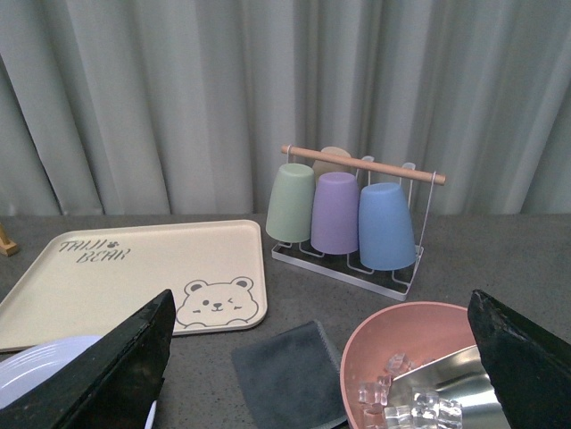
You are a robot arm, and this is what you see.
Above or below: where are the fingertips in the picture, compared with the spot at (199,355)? above
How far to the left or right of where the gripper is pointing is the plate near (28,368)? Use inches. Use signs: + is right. -11.8
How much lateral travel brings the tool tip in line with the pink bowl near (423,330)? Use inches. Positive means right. 5.6
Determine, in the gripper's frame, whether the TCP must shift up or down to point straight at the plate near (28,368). down
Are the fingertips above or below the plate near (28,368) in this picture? above
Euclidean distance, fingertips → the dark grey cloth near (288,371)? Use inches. 13.7
